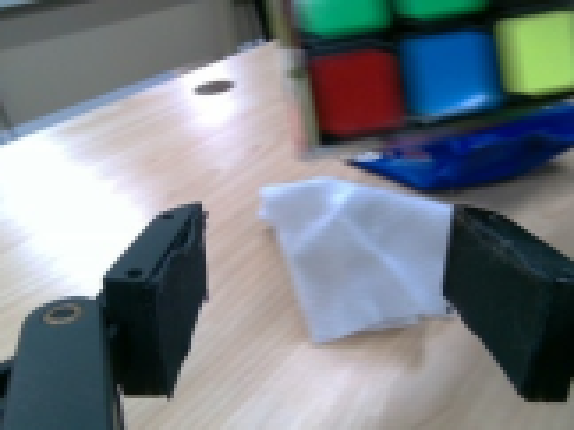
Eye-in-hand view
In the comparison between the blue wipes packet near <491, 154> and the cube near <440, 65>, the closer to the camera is the cube.
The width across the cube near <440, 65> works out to 2.3cm.
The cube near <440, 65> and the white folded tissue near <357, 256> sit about 14.6cm from each other.
